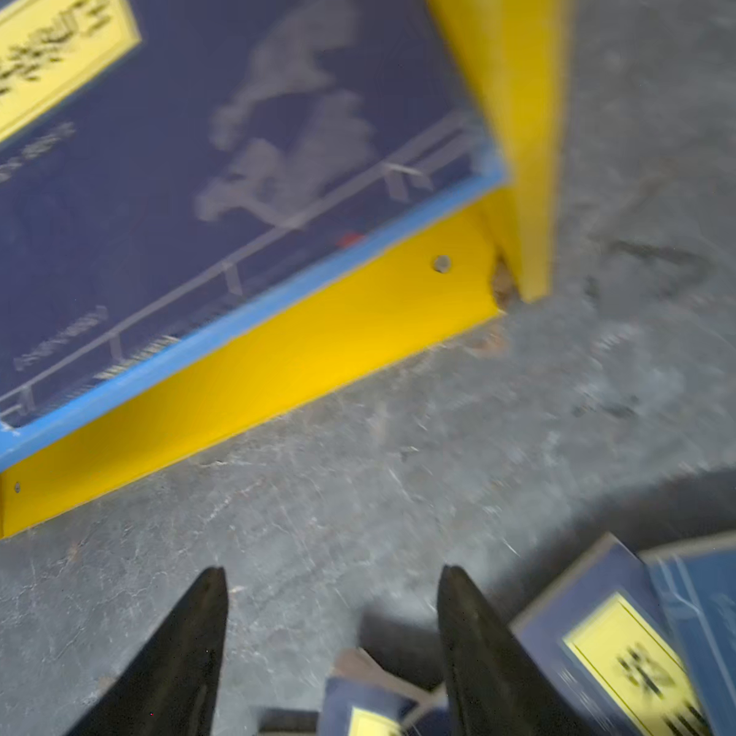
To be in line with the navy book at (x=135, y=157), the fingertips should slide 6.0 centimetres left.
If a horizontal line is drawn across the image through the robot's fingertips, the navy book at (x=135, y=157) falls above it.
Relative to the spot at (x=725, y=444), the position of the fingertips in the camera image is lower.
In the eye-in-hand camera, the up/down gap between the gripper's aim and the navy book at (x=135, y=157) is 8.1 centimetres up.
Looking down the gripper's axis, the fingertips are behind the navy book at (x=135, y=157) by 8.1 centimetres.
